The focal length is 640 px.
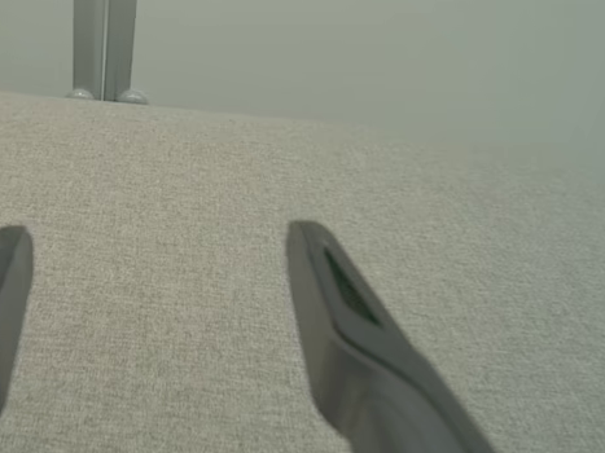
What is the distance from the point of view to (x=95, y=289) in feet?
0.879

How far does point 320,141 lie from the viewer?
0.455 m

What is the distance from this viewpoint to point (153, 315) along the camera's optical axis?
26.4 centimetres

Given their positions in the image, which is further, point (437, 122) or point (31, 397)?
point (437, 122)

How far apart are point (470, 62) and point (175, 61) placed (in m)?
0.358

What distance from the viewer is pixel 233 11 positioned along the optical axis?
2.450 feet

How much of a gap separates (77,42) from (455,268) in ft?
1.831

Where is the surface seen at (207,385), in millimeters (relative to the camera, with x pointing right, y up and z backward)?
(-35, -60, -243)

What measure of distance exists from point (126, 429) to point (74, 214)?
12.8 cm

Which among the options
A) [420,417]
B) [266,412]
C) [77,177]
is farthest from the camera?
[77,177]

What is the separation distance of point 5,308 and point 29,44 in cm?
72.7

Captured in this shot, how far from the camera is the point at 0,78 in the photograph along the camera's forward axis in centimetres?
72.4

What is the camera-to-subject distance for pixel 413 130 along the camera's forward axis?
0.879 m

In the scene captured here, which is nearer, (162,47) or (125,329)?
(125,329)

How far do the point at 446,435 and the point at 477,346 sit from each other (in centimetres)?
23.9

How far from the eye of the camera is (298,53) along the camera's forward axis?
2.599ft

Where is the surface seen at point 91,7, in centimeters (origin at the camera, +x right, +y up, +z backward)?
(-24.1, 25.8, -70.3)

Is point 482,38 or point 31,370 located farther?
point 482,38

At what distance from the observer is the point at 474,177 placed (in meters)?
0.458

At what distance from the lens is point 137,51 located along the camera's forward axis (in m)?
0.754

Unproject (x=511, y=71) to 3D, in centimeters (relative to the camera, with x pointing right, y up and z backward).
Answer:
(24.8, 19.0, -85.4)

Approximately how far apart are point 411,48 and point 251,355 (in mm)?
630

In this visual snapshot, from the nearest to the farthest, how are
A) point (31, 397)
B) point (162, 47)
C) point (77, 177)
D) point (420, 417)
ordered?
1. point (420, 417)
2. point (31, 397)
3. point (77, 177)
4. point (162, 47)
